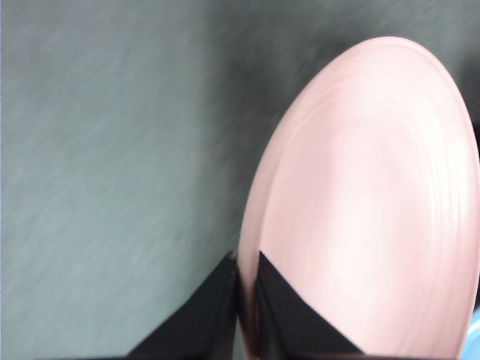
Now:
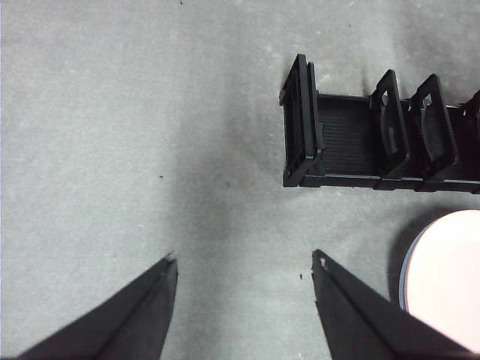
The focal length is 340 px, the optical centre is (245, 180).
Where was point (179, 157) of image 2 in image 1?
[196, 210]
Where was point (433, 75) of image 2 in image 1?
out of view
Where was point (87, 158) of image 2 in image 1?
[92, 215]
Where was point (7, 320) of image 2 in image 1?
out of view
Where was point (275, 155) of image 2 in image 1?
hidden
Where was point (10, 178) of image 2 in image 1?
[12, 240]
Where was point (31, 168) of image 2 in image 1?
[33, 228]
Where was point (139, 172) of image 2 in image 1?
[151, 230]
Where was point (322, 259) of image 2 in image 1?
on the gripper
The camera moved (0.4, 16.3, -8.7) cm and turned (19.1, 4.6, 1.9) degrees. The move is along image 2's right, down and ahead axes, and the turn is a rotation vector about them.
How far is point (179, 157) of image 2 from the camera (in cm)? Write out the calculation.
In image 1: (196, 210)
Lens distortion: small
Corrected for the turn = (196, 210) rotated by (-19.1, -4.6, -1.9) degrees = (165, 336)
Shift in y = 336 − 157 = 179 px
Pixels from centre = 336 − 180 = 156 px
Depth = (focal length × move down − pixels from centre × move ahead) ÷ shift = (340 × 16.3 − 156 × (-8.7)) ÷ 179 = (5542 − (-1357.2)) ÷ 179 = 6899.2 ÷ 179 = 38.5 cm
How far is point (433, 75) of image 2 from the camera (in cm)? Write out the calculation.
In image 1: out of view, so can't triangulate
Estimated depth ≈ 37.7 cm
